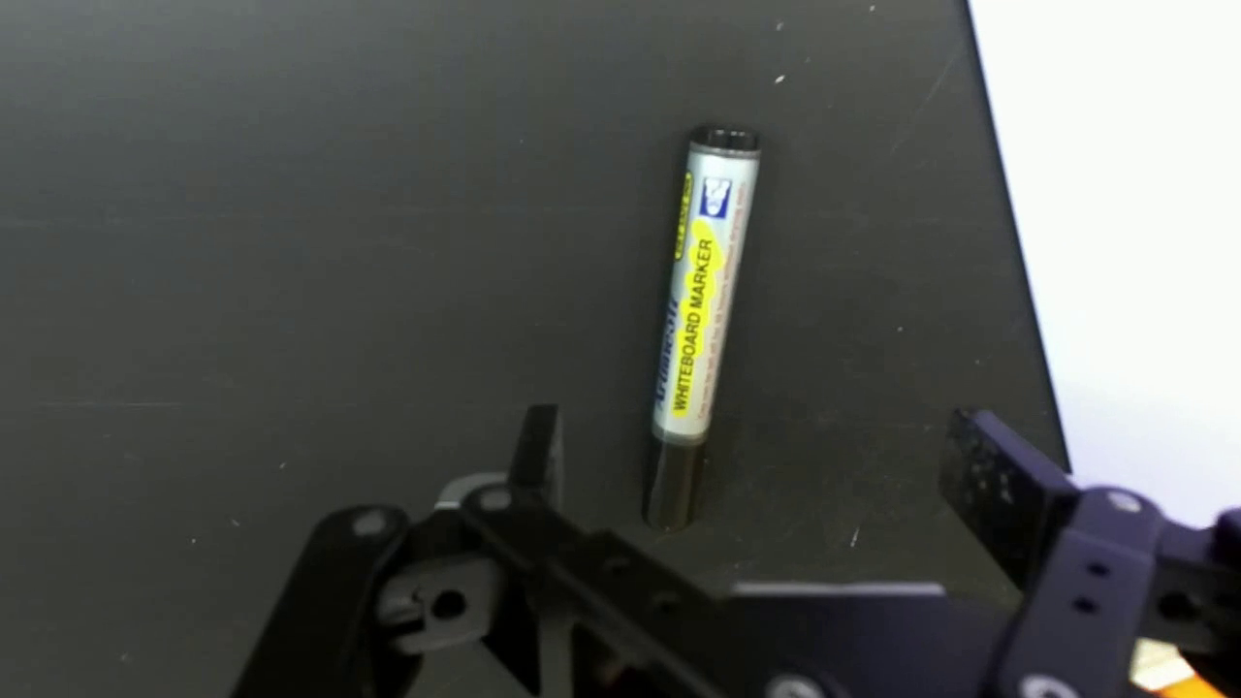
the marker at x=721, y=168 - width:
17 mm
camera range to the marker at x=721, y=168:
182 mm
